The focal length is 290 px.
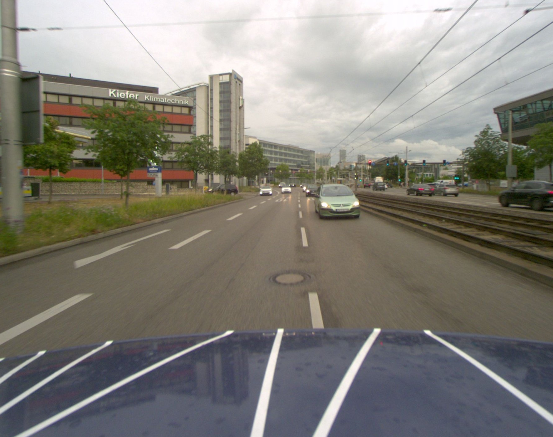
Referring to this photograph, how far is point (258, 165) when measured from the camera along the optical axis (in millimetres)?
59915

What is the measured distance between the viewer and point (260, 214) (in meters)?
16.4

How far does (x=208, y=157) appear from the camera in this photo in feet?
71.3

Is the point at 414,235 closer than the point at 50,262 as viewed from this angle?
No

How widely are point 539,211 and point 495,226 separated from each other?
29.2 feet

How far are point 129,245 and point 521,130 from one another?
64.5m

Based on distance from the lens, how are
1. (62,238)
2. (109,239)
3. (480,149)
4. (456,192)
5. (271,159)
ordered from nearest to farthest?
1. (62,238)
2. (109,239)
3. (456,192)
4. (480,149)
5. (271,159)

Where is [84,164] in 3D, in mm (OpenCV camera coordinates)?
(-36760, -10402, 54319)

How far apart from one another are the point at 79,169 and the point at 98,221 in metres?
53.7

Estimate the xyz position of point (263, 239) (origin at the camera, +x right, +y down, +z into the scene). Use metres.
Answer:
(-0.39, 0.60, 8.93)

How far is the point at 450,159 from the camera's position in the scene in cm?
5086

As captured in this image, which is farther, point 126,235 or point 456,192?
point 456,192

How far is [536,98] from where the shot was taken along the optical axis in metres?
44.0

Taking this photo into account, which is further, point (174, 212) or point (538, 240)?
point (174, 212)

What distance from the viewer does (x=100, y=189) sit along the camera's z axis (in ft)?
126

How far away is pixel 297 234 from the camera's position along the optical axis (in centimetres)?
955

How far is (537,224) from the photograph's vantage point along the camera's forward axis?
423 inches

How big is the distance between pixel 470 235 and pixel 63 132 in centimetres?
2824

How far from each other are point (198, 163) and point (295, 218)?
1092 centimetres

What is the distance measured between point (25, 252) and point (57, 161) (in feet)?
44.0

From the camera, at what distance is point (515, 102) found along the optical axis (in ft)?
158

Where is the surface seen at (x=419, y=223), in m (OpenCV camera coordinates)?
(6.15, 0.16, 12.32)

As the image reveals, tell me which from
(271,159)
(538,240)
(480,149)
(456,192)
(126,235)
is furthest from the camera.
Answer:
(271,159)
